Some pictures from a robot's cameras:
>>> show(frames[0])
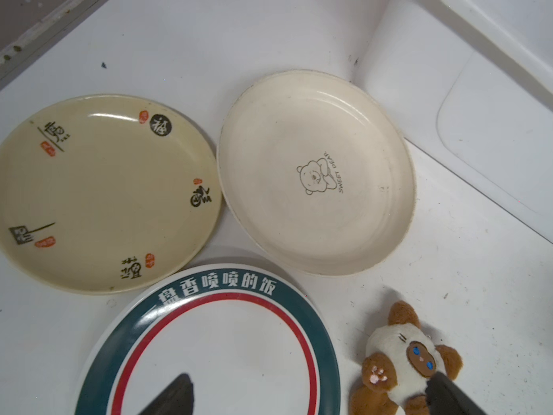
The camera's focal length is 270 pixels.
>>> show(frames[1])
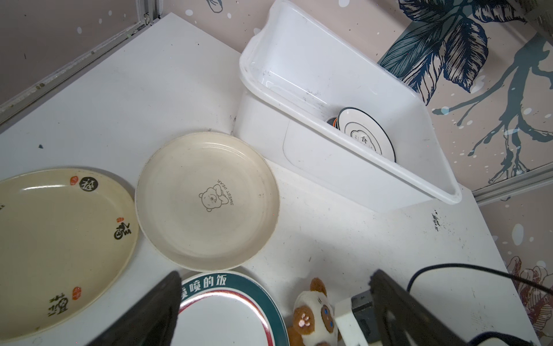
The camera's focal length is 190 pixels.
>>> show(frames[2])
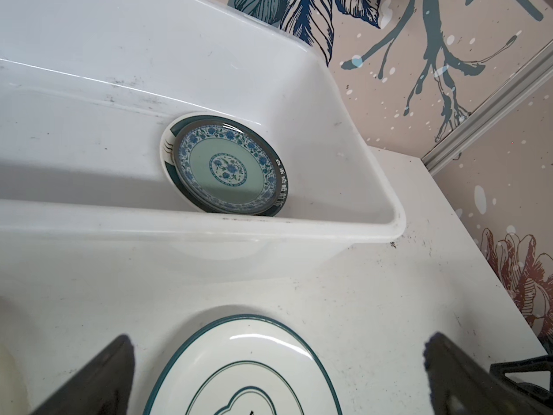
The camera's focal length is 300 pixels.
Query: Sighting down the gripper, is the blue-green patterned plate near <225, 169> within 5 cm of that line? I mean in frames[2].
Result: no
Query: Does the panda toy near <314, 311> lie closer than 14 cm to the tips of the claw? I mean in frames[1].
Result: no
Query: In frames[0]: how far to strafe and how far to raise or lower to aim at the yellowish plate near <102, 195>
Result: left by 16 cm, then up by 2 cm
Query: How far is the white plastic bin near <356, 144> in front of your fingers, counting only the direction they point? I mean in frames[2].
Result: 27 cm
